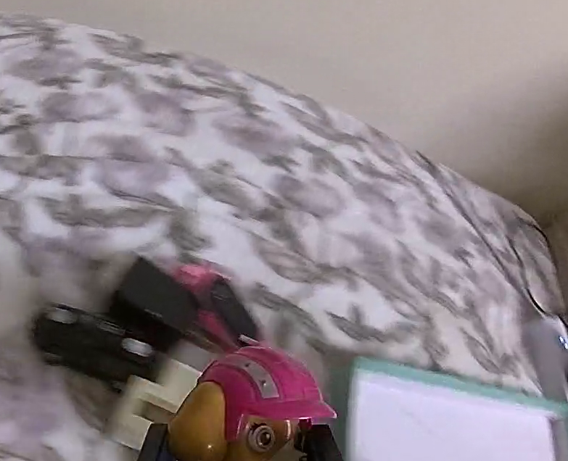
Query: Tell me if pixel <225, 399> is nearer to the camera than 0.05 m.
A: Yes B: No
Result: B
Query: Pixel <80, 223> is how far from the camera?
A: 1.061 m B: 0.537 m C: 0.138 m D: 0.272 m
Result: D
Query: Range to pixel <471, 38>?
A: 0.138 m B: 0.455 m C: 0.250 m
Result: B
Query: Quick one: depth of pixel <309, 401>?
A: 0.172 m B: 0.110 m
Result: B
Query: Which is more close to camera, pixel <233, 314> or pixel <239, 147>?
A: pixel <239, 147> B: pixel <233, 314>
Result: B
